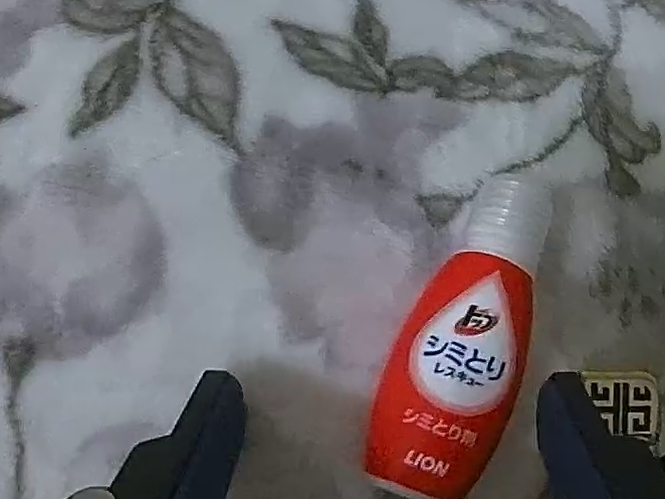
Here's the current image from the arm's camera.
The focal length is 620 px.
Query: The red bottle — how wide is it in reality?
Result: 0.026 meters
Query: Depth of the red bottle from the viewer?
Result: 0.119 meters
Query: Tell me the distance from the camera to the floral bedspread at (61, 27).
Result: 0.137 meters
